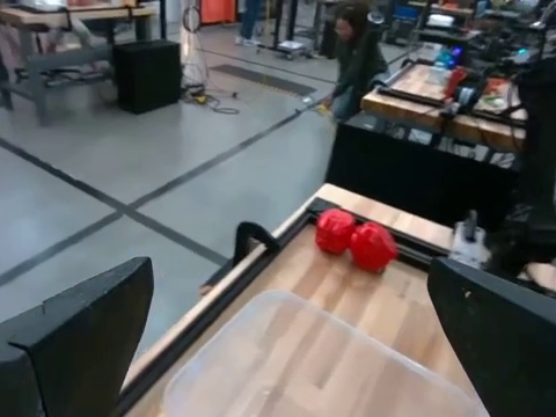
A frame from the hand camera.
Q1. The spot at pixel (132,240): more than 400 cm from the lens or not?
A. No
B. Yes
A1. A

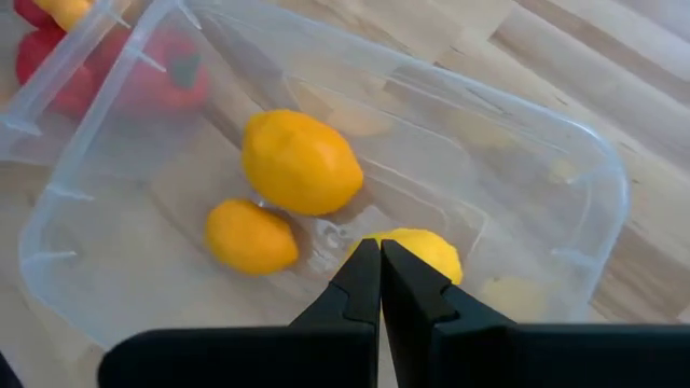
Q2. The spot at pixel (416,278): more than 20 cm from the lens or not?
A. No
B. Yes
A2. A

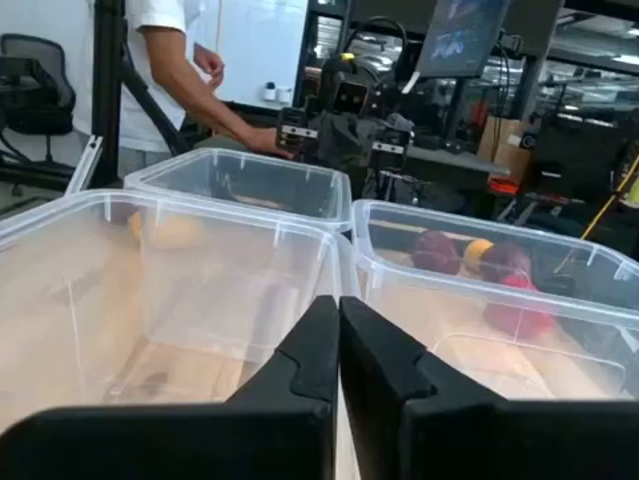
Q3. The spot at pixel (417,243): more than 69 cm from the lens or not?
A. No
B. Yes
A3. A

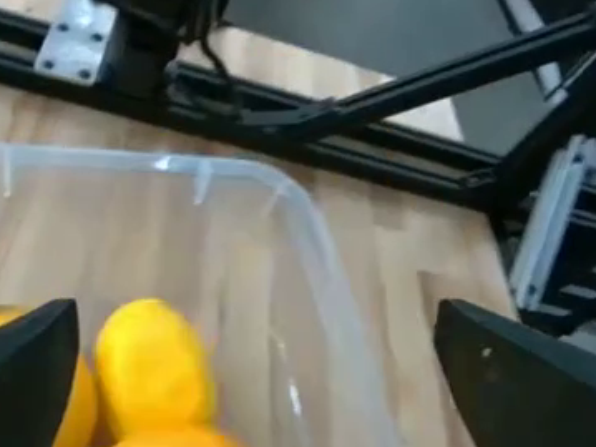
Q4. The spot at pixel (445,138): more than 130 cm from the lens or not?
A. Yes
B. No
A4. B

